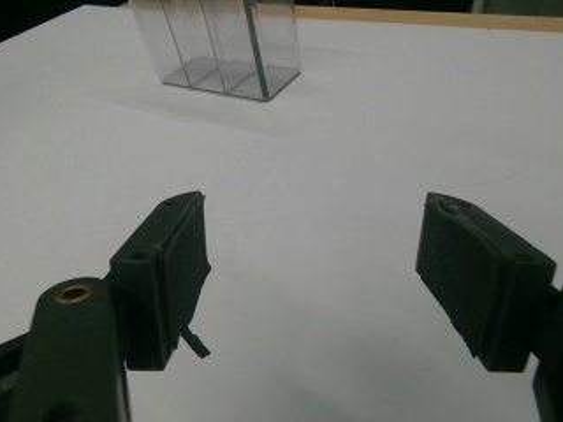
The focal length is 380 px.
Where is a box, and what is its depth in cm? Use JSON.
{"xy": [217, 44], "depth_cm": 29.0}
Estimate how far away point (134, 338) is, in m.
0.075
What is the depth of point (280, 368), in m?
0.153
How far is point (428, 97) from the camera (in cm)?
27.8
